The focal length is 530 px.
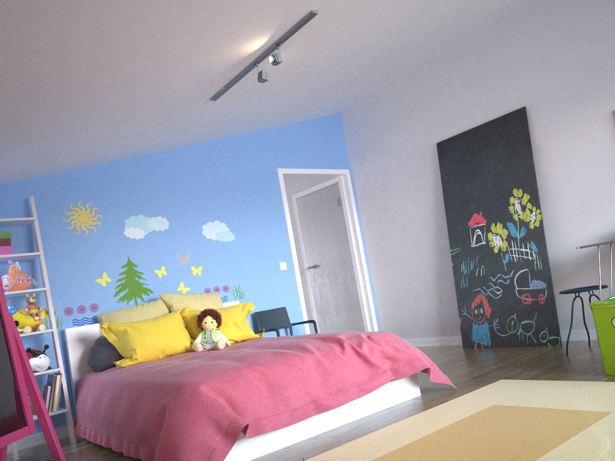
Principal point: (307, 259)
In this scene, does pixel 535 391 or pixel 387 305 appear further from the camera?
pixel 387 305

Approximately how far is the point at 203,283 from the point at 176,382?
91.5 inches

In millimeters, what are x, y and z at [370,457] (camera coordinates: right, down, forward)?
(274, 853, 2297)

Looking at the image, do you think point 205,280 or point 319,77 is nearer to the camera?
point 319,77

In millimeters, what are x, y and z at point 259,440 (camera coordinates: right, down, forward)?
(-236, 893, 2628)

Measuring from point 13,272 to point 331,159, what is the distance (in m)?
3.57

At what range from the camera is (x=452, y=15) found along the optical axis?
13.0ft

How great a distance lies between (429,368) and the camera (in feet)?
10.5

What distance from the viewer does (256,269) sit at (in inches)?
209

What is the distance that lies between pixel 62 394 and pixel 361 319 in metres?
3.41

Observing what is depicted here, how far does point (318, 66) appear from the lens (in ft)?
13.1

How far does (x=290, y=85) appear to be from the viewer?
426 cm

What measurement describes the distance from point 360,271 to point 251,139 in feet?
6.42

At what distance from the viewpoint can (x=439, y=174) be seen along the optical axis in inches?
209

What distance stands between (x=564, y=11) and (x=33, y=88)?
12.9ft

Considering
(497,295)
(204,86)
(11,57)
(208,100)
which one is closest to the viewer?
(11,57)

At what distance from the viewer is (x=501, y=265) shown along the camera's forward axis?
4692 millimetres

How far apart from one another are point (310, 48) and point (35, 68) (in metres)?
1.77

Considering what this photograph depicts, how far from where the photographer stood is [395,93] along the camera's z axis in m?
5.67

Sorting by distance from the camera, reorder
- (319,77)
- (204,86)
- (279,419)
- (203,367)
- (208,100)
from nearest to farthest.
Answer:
1. (279,419)
2. (203,367)
3. (204,86)
4. (208,100)
5. (319,77)

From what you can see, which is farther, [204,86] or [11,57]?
[204,86]

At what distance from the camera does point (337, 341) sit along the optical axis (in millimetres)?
3161

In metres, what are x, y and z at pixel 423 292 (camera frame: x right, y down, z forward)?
(1.22, 0.35, 5.62)
